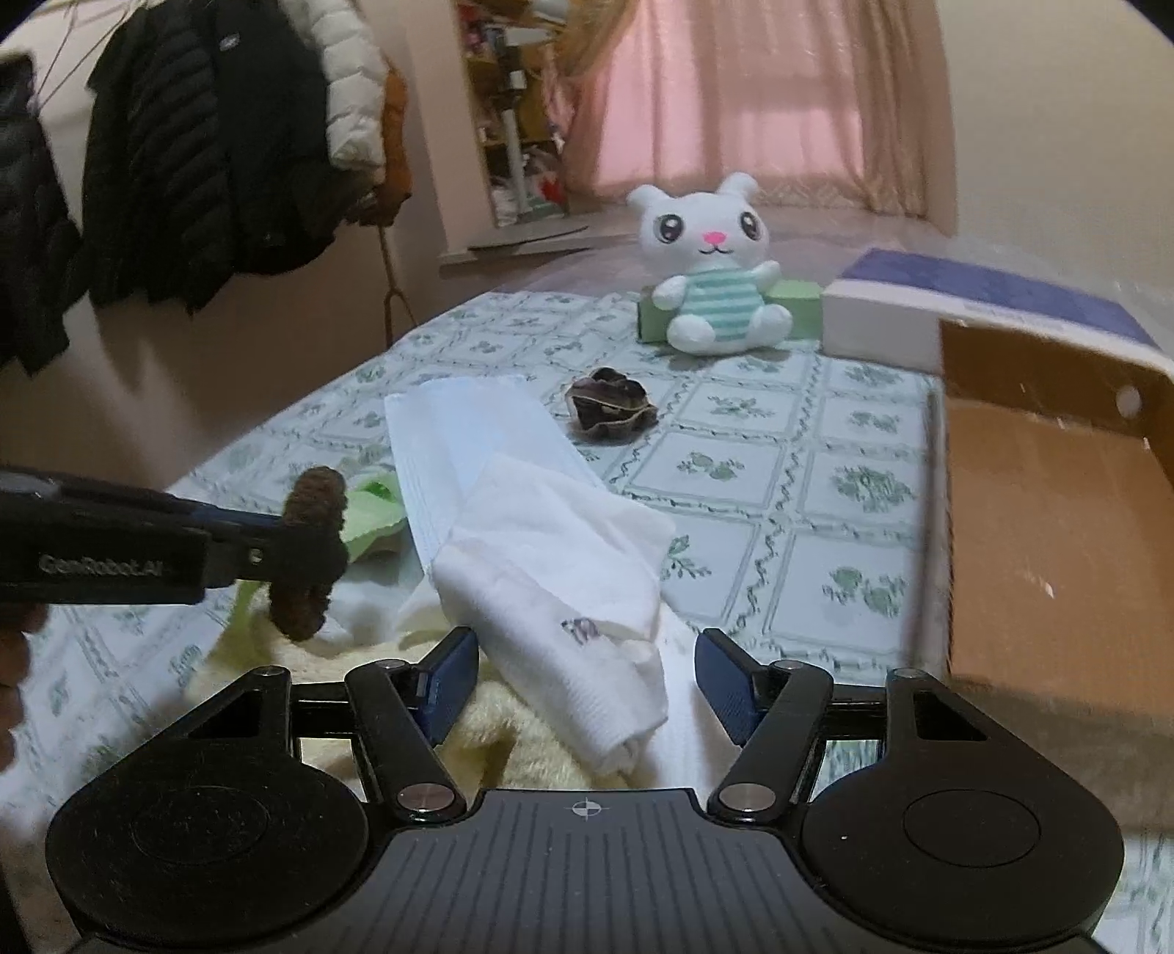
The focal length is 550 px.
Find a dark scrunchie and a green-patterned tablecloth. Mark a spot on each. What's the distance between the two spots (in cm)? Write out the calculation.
Dark scrunchie: at (613, 404), depth ≈ 35.1 cm
Green-patterned tablecloth: at (734, 456), depth ≈ 33.6 cm
Gap in the image plane ≈ 8.3 cm
Depth gap = 35.1 − 33.6 = 1.5 cm
Straight-line distance = √(gap in the image plane² + depth gap²) = √(8.3² + 1.5²) = 8.4 cm
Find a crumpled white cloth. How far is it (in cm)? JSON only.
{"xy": [558, 566], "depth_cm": 19.2}
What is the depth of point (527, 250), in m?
1.45
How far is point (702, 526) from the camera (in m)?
0.28
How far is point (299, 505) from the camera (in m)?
0.17
